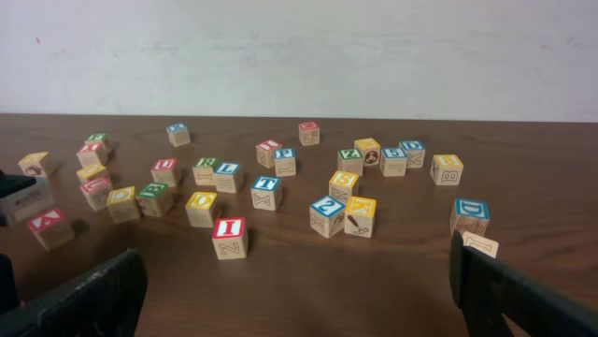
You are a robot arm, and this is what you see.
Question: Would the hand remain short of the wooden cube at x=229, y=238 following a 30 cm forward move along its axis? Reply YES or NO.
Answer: NO

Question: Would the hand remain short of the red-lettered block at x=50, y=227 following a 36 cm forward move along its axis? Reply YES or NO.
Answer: NO

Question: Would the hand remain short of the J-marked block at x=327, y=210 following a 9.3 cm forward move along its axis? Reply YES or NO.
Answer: YES

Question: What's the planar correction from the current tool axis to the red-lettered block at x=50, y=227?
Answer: Left: 0.270 m, then down: 0.126 m

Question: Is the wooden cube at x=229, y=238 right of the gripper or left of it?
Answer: Left

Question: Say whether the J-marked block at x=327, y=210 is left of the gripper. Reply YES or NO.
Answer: NO

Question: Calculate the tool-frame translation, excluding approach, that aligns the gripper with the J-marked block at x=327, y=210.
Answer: Right: 0.032 m, then down: 0.104 m

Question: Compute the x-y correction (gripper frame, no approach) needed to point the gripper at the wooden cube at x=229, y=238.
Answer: Left: 0.066 m, then down: 0.115 m

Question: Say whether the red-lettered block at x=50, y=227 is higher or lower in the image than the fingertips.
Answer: Higher

